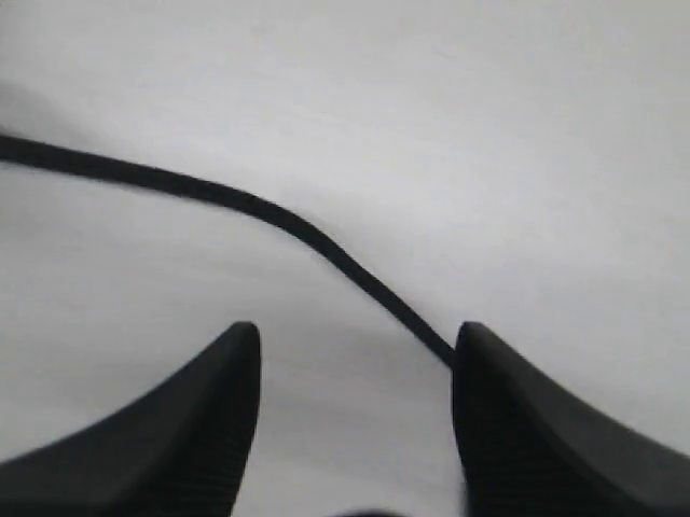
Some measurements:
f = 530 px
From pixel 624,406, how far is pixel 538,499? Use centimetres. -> 18.9cm
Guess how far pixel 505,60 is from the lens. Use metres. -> 0.214m
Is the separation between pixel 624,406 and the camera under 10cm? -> no
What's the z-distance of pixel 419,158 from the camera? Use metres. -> 0.215m
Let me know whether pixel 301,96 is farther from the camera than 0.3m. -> no
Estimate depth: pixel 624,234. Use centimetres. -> 22.6cm
